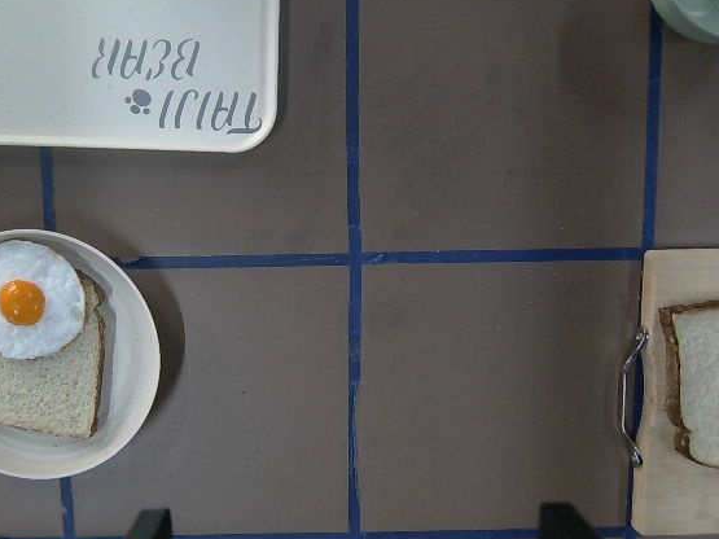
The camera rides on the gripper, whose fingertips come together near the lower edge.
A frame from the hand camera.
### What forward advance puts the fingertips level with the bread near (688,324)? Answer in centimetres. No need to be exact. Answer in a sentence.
The remaining forward travel before the fingers are even with the bread near (688,324) is 31 cm.

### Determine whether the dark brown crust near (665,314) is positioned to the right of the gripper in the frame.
yep

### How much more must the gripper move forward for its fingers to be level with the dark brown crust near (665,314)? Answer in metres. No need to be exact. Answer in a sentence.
For the fingertips to be even with the dark brown crust near (665,314), the arm must advance 0.32 m.

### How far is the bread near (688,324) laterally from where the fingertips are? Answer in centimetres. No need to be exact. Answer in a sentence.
Lining my fingers up with the bread near (688,324) takes a sideways move of 28 cm to the right.

